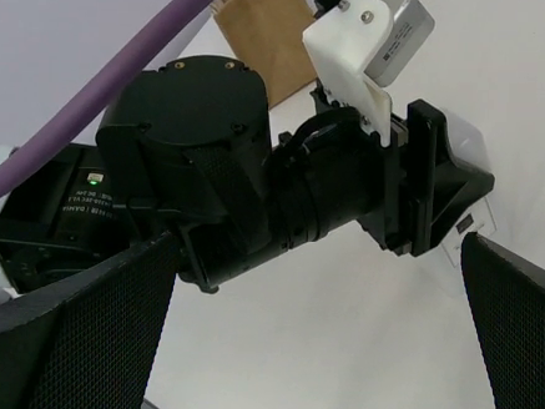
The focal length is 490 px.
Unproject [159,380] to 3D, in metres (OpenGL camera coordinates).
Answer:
(-0.117, -0.184, -0.530)

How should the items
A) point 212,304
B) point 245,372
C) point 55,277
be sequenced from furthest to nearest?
point 212,304
point 245,372
point 55,277

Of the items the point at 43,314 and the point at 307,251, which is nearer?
the point at 43,314

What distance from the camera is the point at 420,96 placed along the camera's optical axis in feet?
1.843

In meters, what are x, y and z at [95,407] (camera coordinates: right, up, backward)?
(-0.036, -0.041, -0.105)

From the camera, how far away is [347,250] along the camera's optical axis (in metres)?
0.496

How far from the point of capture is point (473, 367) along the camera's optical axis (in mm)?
371

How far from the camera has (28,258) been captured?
238 mm

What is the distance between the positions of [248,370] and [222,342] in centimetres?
4.9

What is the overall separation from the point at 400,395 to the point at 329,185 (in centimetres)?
22.5

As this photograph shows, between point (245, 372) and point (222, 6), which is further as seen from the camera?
point (222, 6)

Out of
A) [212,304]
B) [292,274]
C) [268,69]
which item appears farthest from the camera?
[268,69]

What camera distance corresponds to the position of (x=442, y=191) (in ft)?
0.937

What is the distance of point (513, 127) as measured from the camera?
0.470 metres

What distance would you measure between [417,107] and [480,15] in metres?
0.443

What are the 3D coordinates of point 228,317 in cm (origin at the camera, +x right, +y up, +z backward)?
(-4.5, -11.9, -52.8)

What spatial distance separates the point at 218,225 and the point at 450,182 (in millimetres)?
145

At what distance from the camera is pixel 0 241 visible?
0.759 feet

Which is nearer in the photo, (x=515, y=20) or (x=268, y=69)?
(x=515, y=20)

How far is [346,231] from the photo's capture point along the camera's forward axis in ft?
1.673

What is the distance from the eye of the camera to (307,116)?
0.651 metres

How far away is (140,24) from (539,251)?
799 millimetres

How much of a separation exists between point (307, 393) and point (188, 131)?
320 mm
